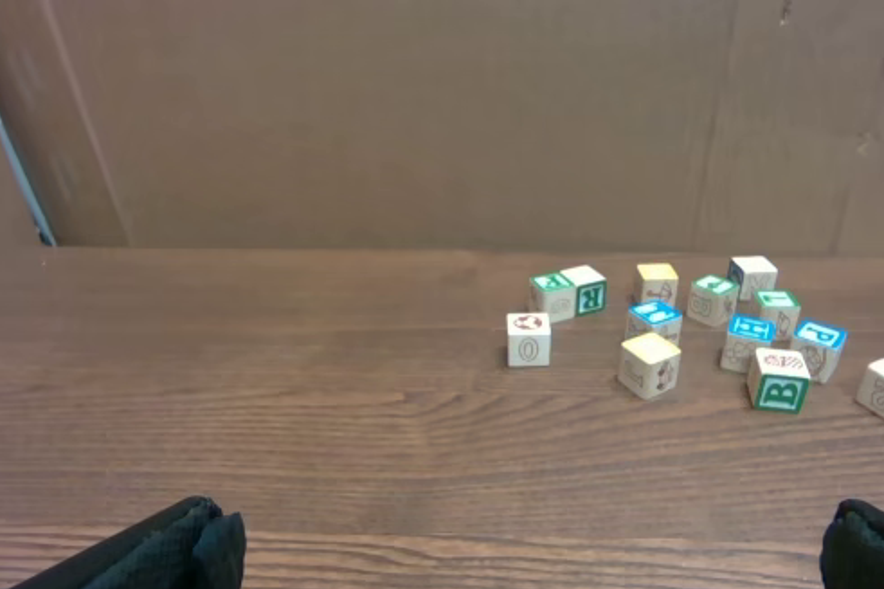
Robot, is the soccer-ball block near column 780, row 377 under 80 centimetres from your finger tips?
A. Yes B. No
A.

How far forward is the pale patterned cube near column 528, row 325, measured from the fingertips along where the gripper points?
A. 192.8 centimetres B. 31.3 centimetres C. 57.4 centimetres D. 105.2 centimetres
B.

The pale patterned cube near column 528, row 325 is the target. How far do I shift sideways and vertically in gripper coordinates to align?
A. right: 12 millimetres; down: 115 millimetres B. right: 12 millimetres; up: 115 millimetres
A.

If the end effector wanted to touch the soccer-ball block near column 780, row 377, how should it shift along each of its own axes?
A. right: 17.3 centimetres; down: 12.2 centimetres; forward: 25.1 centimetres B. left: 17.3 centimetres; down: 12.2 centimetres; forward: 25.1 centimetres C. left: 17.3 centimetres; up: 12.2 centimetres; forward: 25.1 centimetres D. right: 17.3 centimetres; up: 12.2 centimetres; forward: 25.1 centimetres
A.

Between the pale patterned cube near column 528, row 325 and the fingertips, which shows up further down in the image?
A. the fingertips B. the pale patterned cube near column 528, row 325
A.

